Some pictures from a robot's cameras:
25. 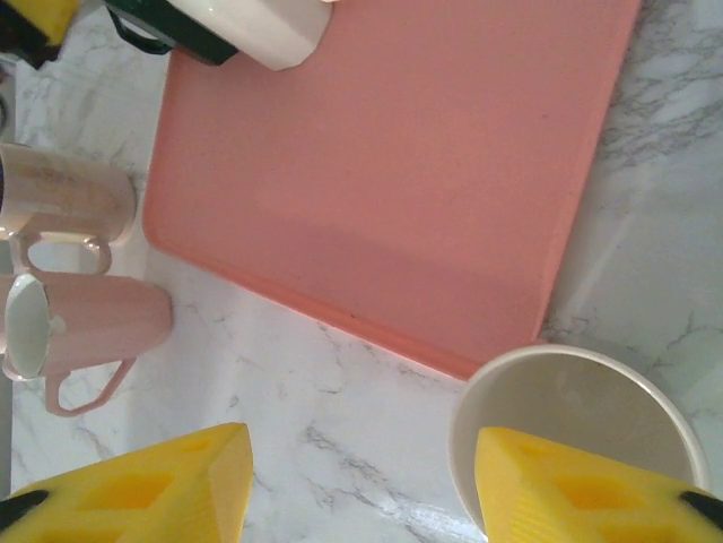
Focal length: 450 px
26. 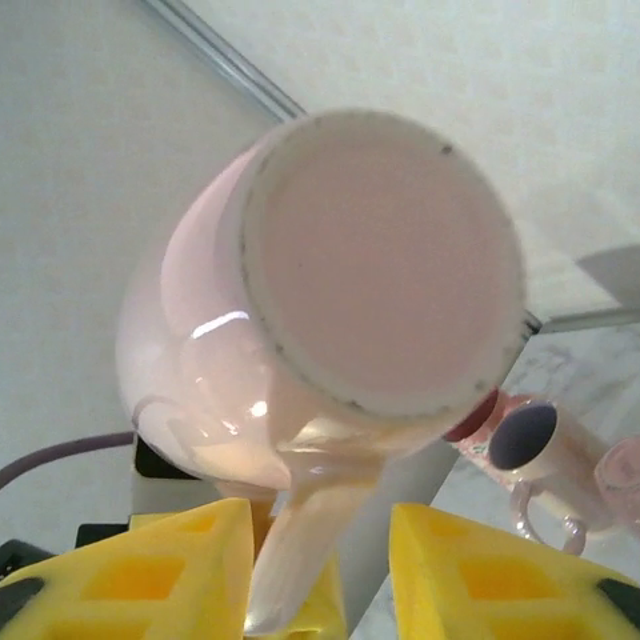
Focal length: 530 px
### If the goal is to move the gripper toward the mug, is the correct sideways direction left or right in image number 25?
left

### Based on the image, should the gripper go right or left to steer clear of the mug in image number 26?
left

